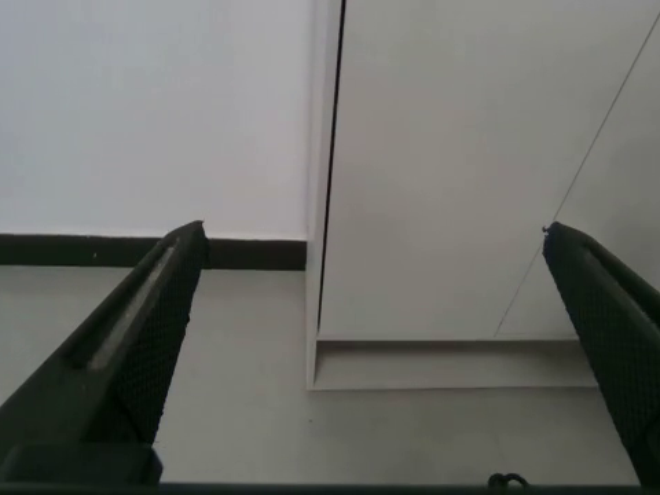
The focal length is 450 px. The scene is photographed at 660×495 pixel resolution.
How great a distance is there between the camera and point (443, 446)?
56.9 centimetres

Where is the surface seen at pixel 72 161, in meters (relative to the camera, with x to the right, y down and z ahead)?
(-0.352, -0.117, 0.619)

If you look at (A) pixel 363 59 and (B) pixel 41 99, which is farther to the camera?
(B) pixel 41 99

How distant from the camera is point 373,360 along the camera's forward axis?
63.2cm

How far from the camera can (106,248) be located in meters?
0.702

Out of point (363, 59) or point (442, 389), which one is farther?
point (442, 389)

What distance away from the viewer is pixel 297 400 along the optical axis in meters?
0.599

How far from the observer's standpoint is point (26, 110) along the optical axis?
0.574m

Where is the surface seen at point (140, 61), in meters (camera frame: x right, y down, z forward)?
(-0.227, -0.224, 0.544)

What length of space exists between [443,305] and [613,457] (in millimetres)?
334

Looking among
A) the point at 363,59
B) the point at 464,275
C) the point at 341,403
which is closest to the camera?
the point at 363,59

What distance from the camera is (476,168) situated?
380 mm

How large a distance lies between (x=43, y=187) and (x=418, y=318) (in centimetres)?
54.9

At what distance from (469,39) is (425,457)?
0.480 metres

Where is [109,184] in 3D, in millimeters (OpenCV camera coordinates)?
(-314, -89, 644)

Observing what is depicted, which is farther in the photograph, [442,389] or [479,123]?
[442,389]

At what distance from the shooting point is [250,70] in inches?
21.82

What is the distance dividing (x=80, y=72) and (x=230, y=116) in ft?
0.596

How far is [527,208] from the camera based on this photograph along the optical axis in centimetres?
41.3

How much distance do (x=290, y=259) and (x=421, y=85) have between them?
44.9 centimetres

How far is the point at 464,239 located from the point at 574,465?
36.6 cm

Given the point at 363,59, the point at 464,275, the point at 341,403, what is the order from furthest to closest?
the point at 341,403
the point at 464,275
the point at 363,59

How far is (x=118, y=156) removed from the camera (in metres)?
0.618
